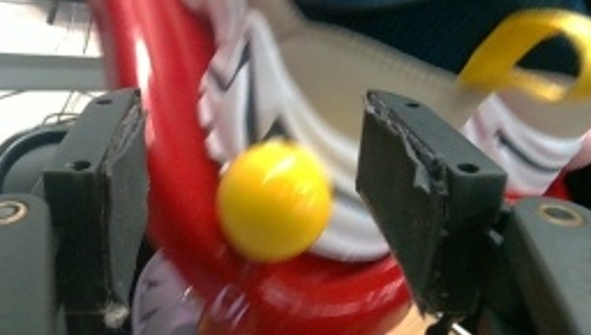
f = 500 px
Guess how far the spot at 386,195 is from the lens. Answer: The spot at 386,195 lies at roughly 103 mm from the camera.
Next, the distance between the spot at 88,77 and the spot at 453,232. Answer: Measured point to point, the spot at 88,77 and the spot at 453,232 are 1931 mm apart.
Give me the range from the camera to the spot at 416,176. Answer: The spot at 416,176 lies at roughly 90 mm from the camera.
Estimate depth: the spot at 174,188. Answer: The depth of the spot at 174,188 is 152 mm.
